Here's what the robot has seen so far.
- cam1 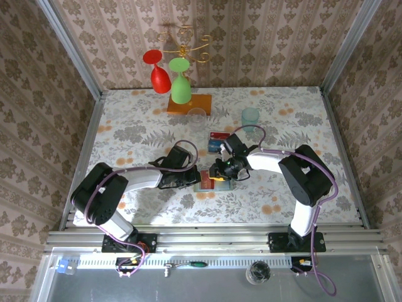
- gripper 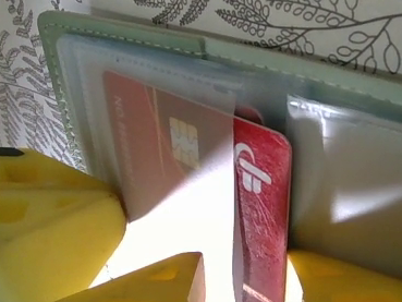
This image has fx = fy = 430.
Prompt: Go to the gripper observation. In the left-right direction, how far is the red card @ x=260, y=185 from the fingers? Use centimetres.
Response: right: 0.3

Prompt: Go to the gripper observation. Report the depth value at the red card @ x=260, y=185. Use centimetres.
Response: 8.5

